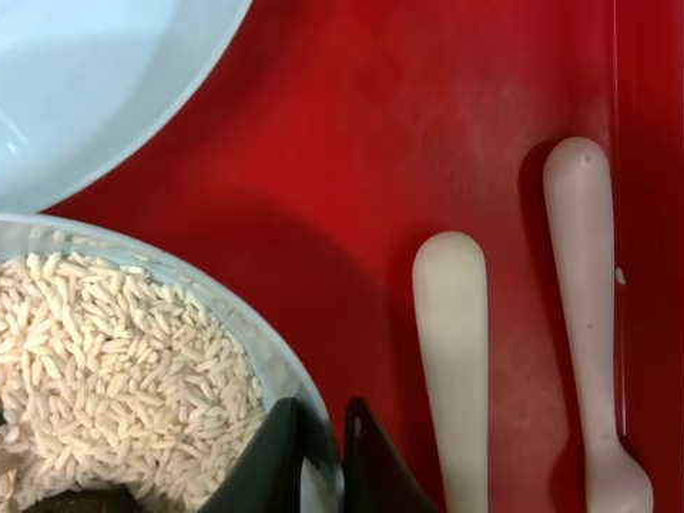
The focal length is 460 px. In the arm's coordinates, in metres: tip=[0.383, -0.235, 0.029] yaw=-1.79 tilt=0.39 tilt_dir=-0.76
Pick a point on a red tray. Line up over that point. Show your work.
Red tray: pixel (439, 127)
Going straight down, the gripper lands at: (295, 363)
Offset right in the picture ≈ 0.041 m
Offset up in the picture ≈ 0.066 m
Picture right, in the arm's axes = (cos(yaw), sin(yaw)) = (cos(-1.79), sin(-1.79)) = (-0.217, -0.976)
Picture up, in the arm's axes = (-sin(yaw), cos(yaw)) = (0.976, -0.217)
Move = offset right · picture right + offset up · picture up = 0.041 · (-0.217, -0.976) + 0.066 · (0.976, -0.217) = (0.056, -0.054) m
Target = tip + move = (0.383, -0.235) + (0.056, -0.054) = (0.439, -0.289) m
Distance to move = √(0.056² + (-0.054)²) = 0.078 m
Lined up to begin with (within 0.02 m)? 0.078 ≥ 0.02, so no
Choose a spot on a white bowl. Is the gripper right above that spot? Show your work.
White bowl: pixel (242, 322)
Going straight down, the gripper lands at: (295, 363)
Offset right in the picture ≈ -0.014 m
Offset up in the picture ≈ 0.014 m
Picture right, in the arm's axes = (cos(yaw), sin(yaw)) = (cos(-1.79), sin(-1.79)) = (-0.217, -0.976)
Picture up, in the arm's axes = (-sin(yaw), cos(yaw)) = (0.976, -0.217)
Move = offset right · picture right + offset up · picture up = -0.014 · (-0.217, -0.976) + 0.014 · (0.976, -0.217) = (0.017, 0.011) m
Target = tip + move = (0.383, -0.235) + (0.017, 0.011) = (0.400, -0.224) m
Distance to move = √(0.017² + 0.011²) = 0.02025 m
Lined up (within 0.02 m)? 0.02025 ≥ 0.02, so no
